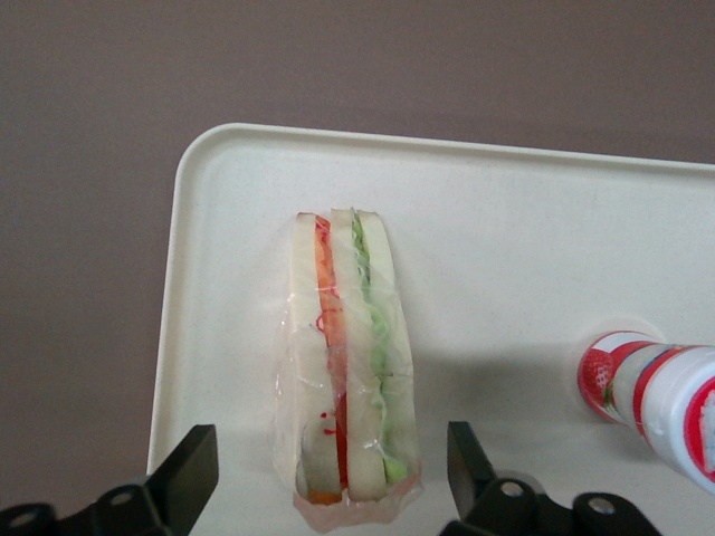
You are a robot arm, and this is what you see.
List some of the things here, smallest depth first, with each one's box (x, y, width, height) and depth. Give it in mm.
wrapped sandwich: [279, 210, 141, 322]; 145 mm
white red bottle: [578, 332, 137, 163]; 165 mm
white tray: [149, 124, 566, 412]; 240 mm

